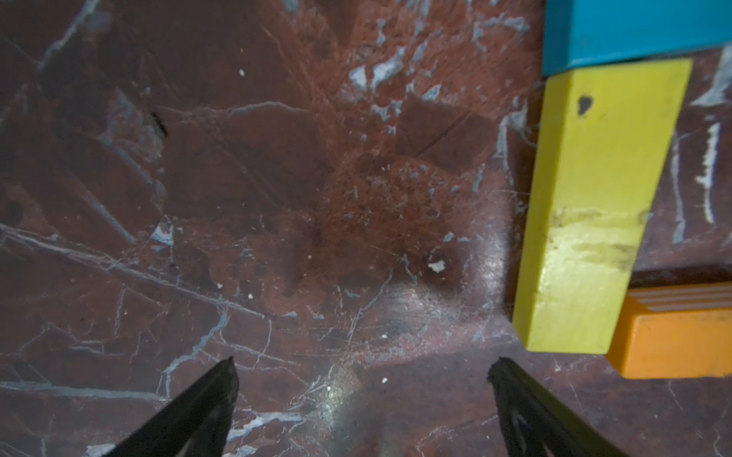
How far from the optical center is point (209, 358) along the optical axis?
0.139 meters

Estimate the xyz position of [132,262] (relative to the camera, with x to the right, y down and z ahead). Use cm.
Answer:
(-11.3, 1.6, 12.5)

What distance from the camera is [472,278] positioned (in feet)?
0.347

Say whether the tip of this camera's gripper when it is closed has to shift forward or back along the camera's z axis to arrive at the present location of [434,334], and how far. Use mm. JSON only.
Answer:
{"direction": "forward", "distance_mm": 22}

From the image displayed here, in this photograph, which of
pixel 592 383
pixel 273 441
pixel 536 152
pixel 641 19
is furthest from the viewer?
pixel 273 441

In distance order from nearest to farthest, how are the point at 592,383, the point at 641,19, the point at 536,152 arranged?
the point at 641,19
the point at 536,152
the point at 592,383

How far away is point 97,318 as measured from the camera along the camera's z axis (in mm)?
140

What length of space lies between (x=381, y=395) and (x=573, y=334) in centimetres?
9.1

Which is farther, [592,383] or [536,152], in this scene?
[592,383]

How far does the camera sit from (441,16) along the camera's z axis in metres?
0.080

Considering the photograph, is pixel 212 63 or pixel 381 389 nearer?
pixel 212 63

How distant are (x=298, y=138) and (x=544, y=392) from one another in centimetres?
11.0

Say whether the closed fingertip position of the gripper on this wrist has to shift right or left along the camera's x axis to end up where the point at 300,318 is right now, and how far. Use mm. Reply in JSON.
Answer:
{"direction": "left", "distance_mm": 31}

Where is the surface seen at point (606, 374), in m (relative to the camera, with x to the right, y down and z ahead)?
(0.107, 0.061, 0.113)

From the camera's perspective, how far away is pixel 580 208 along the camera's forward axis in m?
0.079

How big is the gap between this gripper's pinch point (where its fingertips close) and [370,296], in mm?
29

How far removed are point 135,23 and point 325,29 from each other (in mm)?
69

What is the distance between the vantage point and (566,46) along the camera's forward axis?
6.8cm

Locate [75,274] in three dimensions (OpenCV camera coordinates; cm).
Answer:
(-14.9, 2.3, 13.1)

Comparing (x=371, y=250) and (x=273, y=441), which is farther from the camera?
(x=273, y=441)

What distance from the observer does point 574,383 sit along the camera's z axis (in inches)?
4.57

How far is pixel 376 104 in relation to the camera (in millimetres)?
90

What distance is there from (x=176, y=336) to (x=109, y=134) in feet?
0.314

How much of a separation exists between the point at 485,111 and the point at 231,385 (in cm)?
12.7

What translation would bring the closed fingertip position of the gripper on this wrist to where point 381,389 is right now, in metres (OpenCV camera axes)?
(0.009, 0.028, 0.036)

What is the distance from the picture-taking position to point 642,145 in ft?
0.236

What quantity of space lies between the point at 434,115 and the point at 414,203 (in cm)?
3.0
